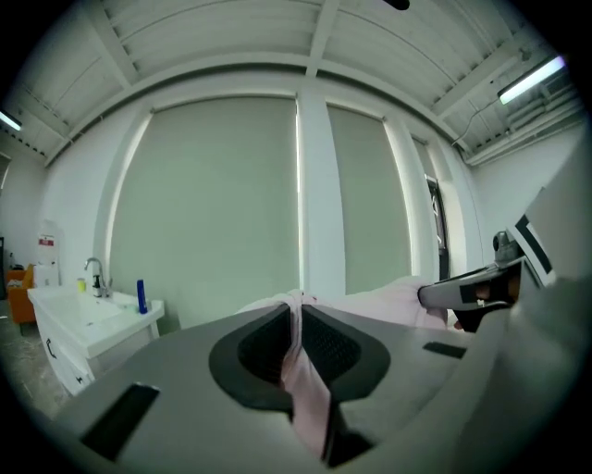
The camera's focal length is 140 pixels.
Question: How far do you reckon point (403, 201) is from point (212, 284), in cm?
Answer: 166.5 cm.

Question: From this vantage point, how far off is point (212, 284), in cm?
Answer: 76.2 cm.

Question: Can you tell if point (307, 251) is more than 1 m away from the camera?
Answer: No.

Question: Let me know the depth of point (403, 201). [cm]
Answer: 107.6 cm.

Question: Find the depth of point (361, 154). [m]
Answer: 1.061 m.

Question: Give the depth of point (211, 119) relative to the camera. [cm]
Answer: 90.0 cm.

